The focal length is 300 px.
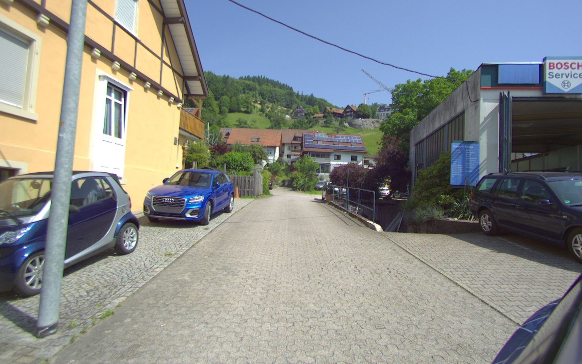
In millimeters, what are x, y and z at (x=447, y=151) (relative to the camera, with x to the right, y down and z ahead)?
(6279, -1026, 11801)

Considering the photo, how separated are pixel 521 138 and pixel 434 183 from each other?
40.1ft

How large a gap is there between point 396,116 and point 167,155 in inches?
1597

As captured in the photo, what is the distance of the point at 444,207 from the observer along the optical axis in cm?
1179

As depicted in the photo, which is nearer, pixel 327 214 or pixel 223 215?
pixel 223 215

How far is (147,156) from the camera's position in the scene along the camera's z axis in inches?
423

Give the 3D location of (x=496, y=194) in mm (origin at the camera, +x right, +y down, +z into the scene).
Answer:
(5067, 365, 7270)

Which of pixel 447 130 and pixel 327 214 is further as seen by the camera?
pixel 447 130

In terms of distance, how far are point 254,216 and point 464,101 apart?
9319 mm

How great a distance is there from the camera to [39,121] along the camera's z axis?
6749 mm

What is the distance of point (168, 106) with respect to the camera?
1189 centimetres

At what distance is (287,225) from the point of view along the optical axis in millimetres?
9025

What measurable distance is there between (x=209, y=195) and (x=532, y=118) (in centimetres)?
1410

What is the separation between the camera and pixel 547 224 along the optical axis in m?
5.70

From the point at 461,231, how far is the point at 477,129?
394 cm

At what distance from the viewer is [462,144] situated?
34.1ft

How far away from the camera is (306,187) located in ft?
135

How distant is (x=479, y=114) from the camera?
1062cm

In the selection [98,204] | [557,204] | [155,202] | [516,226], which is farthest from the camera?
[155,202]

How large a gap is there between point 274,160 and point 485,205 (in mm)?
68335

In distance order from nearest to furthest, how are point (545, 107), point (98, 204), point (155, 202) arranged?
point (98, 204) < point (155, 202) < point (545, 107)

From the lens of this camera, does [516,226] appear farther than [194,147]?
No

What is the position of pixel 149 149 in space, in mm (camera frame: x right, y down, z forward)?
(-4951, -998, 10827)
